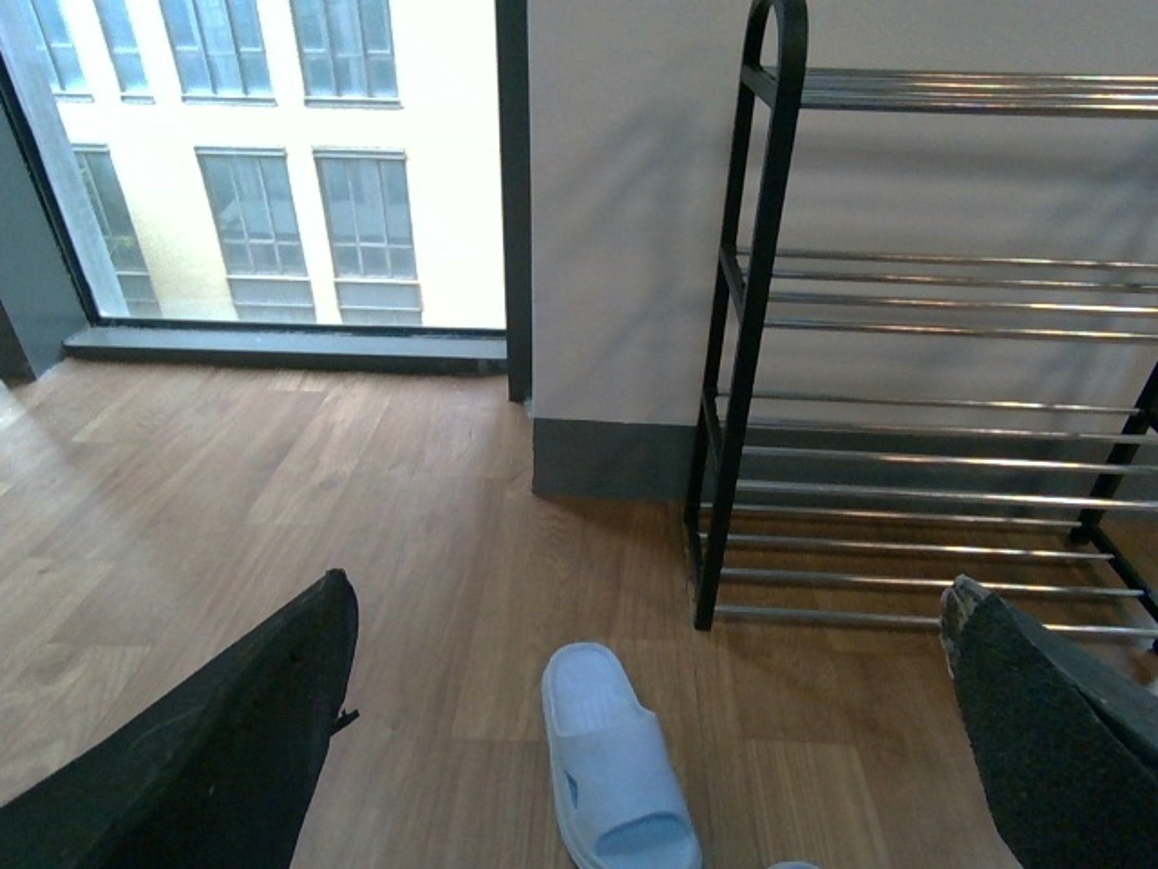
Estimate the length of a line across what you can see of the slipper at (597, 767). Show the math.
Real span ~ 9.3 cm
Edges: (554, 782), (665, 746)
Span in the image = sqrt((665 - 554)**2 + (782 - 746)**2) = 117 px
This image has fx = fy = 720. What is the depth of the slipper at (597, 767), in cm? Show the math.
Depth = focal length * real span / span in the image = 720 * 9.3 / 117 = 57.2 cm
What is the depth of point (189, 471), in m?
1.00
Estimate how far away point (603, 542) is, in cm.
85.6
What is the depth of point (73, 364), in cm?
130.7
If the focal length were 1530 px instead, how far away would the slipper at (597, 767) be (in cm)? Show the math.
Depth = focal length * real span / span in the image = 1530 * 9.3 / 117 = 121.6 cm
